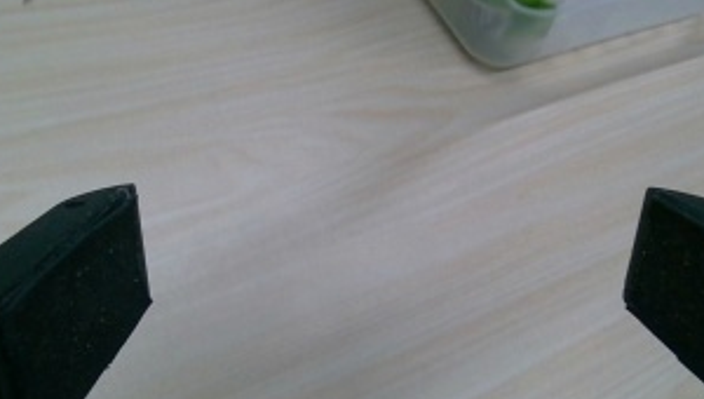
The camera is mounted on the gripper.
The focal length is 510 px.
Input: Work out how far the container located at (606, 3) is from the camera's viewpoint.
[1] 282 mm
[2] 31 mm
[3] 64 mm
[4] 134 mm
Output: [1] 282 mm
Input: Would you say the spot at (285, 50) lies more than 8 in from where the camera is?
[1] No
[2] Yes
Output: [2] Yes
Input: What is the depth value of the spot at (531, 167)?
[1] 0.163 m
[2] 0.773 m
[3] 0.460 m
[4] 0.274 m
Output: [4] 0.274 m
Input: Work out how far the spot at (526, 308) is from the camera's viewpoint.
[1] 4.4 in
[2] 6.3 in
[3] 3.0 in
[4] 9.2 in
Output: [4] 9.2 in
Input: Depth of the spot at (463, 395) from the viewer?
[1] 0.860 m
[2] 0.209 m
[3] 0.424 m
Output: [2] 0.209 m
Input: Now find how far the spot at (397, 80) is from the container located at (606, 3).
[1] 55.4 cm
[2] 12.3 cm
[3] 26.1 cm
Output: [2] 12.3 cm
